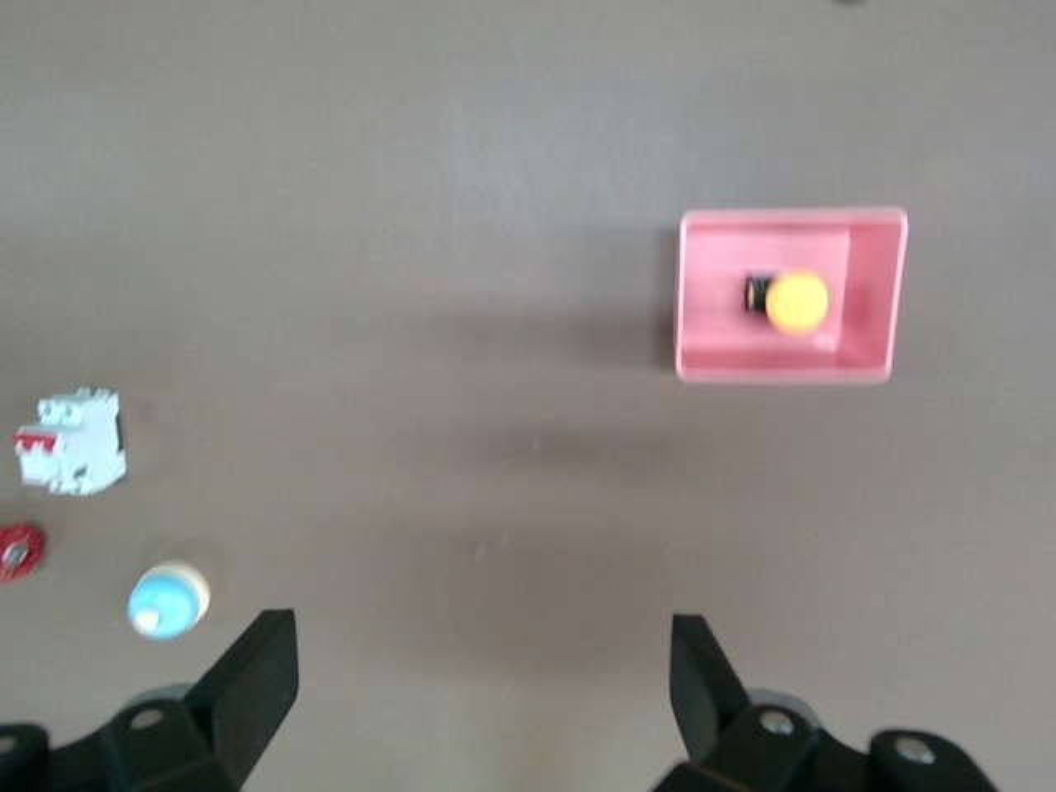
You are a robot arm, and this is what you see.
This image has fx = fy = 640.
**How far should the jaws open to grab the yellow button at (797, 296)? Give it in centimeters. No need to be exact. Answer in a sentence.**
My estimate is 4 centimetres.

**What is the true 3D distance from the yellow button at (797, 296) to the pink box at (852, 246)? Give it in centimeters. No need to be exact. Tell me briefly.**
Just about 10 centimetres.

